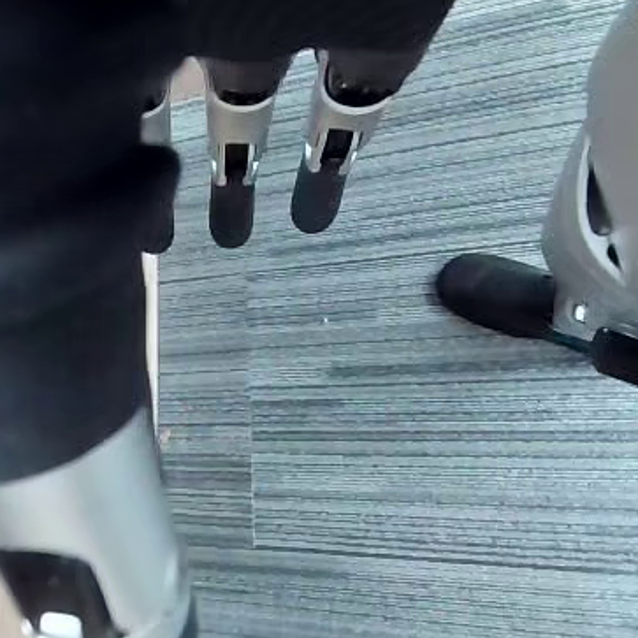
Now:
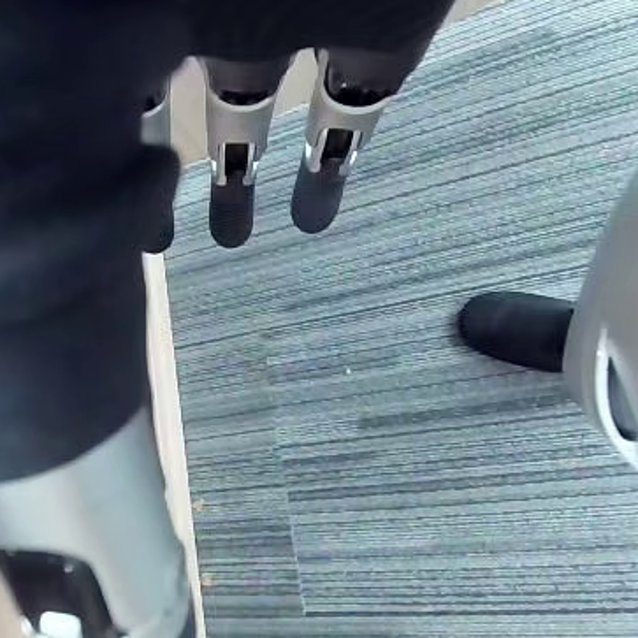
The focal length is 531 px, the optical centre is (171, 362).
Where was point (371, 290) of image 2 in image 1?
[358, 243]
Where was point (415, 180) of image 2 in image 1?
[415, 137]
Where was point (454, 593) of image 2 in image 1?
[397, 538]
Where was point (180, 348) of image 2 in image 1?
[164, 283]
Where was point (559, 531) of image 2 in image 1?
[504, 489]
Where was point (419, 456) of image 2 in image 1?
[382, 407]
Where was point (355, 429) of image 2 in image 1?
[325, 377]
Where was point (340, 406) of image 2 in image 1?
[313, 354]
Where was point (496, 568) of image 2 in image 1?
[440, 518]
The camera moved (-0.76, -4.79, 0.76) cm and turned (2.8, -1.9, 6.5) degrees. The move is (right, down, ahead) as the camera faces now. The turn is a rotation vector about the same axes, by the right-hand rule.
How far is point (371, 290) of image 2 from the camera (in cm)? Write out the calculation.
In image 1: (358, 243)
Lens distortion: small
Corrected for the turn = (358, 243) rotated by (-2.8, 1.9, -6.5) degrees = (363, 247)
Parallax in y = 247 - 290 = -43 px
Pixels from centre = 247 - 362 = -115 px
Depth = (focal length * move down - pixels from centre * move ahead) / parallax = (531 * (-4.79) - (-115) * 0.76) / (-43) = (-2543.49 - (-87.4)) / (-43) = -2456.09 / (-43) = 57.1 cm
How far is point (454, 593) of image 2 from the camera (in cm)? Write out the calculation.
In image 1: (397, 538)
Lens distortion: small
Corrected for the turn = (397, 538) rotated by (-2.8, 1.9, -6.5) degrees = (443, 541)
Parallax in y = 541 - 593 = -52 px
Pixels from centre = 541 - 362 = 179 px
Depth = (focal length * move down - pixels from centre * move ahead) / parallax = (531 * (-4.79) - 179 * 0.76) / (-52) = (-2543.49 - 136.04) / (-52) = -2679.53 / (-52) = 51.5 cm
